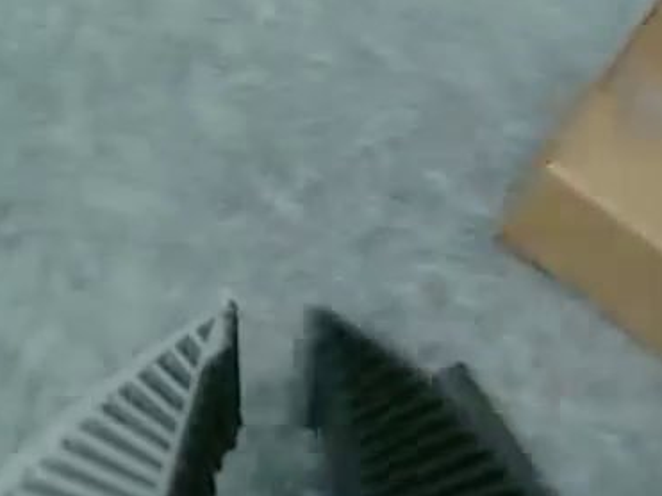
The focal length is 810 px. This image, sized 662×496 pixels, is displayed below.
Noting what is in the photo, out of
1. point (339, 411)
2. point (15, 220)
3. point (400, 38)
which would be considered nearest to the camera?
point (339, 411)

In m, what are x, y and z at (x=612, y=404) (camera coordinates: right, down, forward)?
(0.083, 0.045, 0.243)

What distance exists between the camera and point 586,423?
0.24 m

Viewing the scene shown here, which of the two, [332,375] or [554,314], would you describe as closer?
[332,375]

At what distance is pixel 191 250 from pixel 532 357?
10.4 centimetres

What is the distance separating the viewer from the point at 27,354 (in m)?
0.20

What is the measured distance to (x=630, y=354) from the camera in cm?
25.5

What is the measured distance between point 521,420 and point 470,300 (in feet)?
0.12

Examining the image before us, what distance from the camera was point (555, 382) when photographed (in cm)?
24.0

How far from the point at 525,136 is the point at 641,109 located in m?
0.07

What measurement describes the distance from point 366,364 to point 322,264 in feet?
0.40

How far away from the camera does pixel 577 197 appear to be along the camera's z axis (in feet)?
0.78

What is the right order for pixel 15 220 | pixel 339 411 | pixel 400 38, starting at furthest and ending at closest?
pixel 400 38, pixel 15 220, pixel 339 411

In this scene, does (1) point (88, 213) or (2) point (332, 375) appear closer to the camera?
(2) point (332, 375)

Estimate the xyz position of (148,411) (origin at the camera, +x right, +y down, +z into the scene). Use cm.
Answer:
(-2.3, 2.0, 10.2)

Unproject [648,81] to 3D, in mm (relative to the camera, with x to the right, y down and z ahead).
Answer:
(130, -68, 330)

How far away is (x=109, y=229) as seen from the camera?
0.716 feet

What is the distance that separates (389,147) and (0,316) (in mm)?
130

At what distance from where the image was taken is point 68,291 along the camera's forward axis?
206 mm

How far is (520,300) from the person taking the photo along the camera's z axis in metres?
0.25

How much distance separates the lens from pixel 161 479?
90 mm

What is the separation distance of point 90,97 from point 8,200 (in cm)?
4.1

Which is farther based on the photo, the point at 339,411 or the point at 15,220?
the point at 15,220
